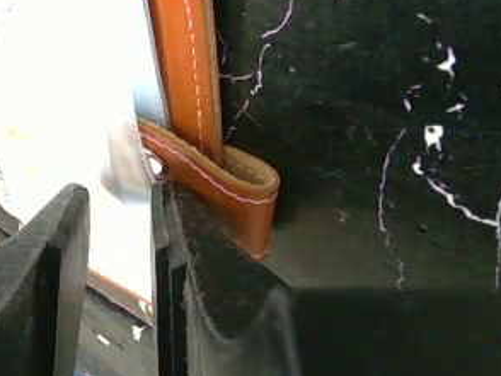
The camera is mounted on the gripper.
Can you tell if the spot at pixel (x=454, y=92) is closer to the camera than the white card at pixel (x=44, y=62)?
yes
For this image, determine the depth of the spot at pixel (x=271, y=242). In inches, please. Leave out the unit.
5.9
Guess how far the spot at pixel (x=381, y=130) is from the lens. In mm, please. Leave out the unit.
114
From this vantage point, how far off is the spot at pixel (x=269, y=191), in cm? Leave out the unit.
13.0
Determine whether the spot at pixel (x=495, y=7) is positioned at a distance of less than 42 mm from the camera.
no
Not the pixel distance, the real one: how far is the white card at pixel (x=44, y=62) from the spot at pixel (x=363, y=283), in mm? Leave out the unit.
81
